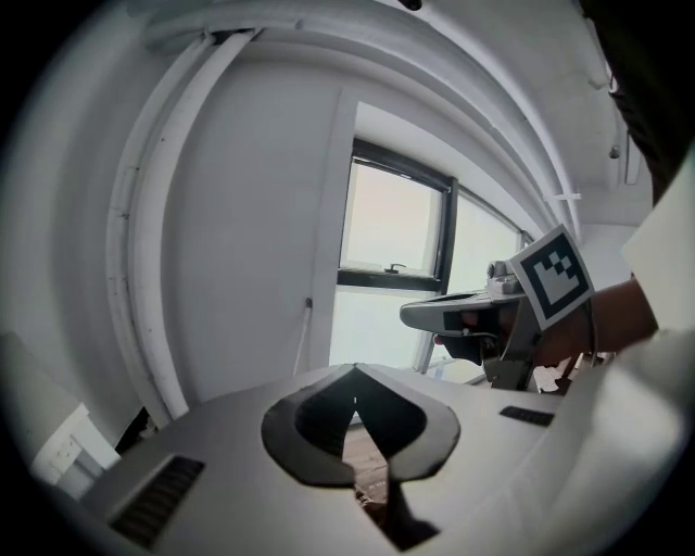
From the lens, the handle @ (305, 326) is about 665 mm away.
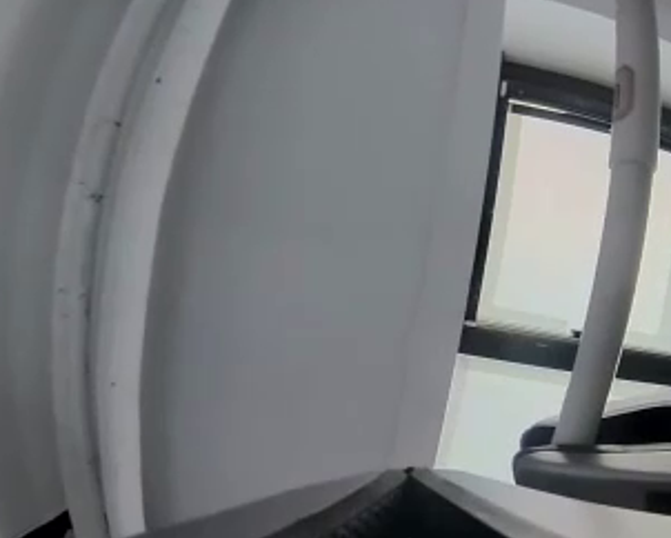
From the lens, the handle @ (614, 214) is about 111 mm away.
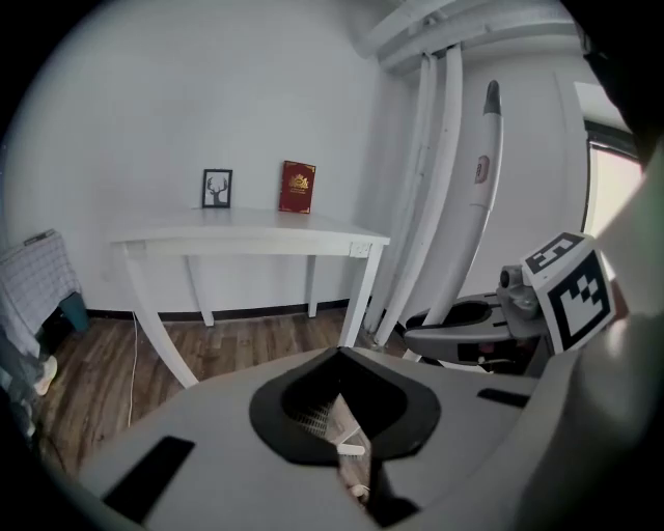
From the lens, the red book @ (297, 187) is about 769 mm away.
